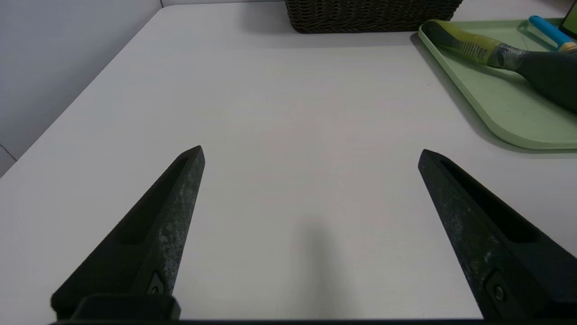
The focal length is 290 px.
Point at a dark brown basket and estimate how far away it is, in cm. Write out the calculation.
Position in the image: (319, 16)
Endpoints: (289, 16), (451, 16)
Span in the image = 451 − 289 = 162 px
Real span ≈ 23.4 cm
Depth = focal length × real span / span in the image = 290 × 23.4 / 162 = 41.9 cm
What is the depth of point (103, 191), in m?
0.229
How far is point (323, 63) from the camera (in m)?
0.366
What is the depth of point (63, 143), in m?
0.273
